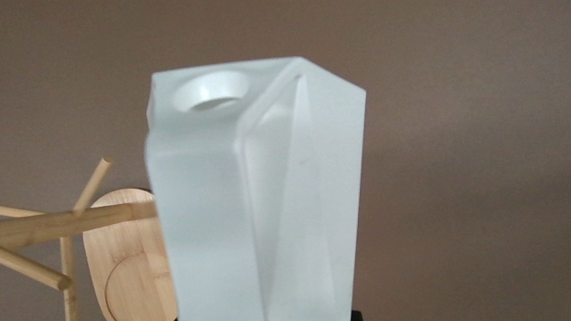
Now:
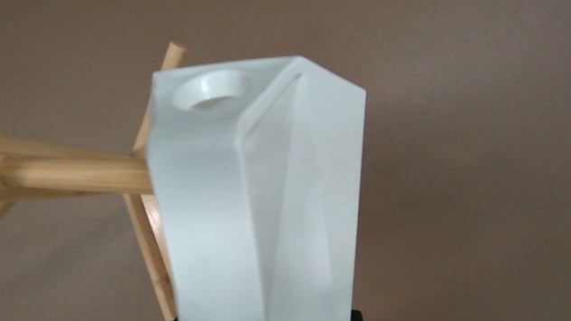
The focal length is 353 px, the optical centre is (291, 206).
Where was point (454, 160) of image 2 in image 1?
hidden
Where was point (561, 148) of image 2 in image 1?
[406, 243]
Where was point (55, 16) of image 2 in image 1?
[51, 78]
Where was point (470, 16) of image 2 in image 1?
hidden
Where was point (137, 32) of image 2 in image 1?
[109, 101]
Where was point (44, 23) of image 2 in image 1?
[41, 81]
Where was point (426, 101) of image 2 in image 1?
hidden
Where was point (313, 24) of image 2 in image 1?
hidden
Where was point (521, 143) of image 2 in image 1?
[378, 234]
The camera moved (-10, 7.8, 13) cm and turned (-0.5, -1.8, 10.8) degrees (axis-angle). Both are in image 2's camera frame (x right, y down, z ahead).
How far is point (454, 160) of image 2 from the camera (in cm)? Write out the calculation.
In image 1: hidden, so can't triangulate
Depth: about 37.3 cm
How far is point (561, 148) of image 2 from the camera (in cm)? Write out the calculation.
In image 1: (406, 243)
Lens distortion: small
Corrected for the turn = (406, 243) rotated by (0.5, 1.8, -10.8) degrees = (423, 217)
Disparity in x = 423 - 561 = -138 px
Pixels from centre = 423 - 291 = 132 px
Depth = (focal length * move right - pixels from centre * move ahead) / disparity = (353 * (-10) - 132 * 13) / (-138) = (-3530 - 1716) / (-138) = -5246 / (-138) = 38.0 cm
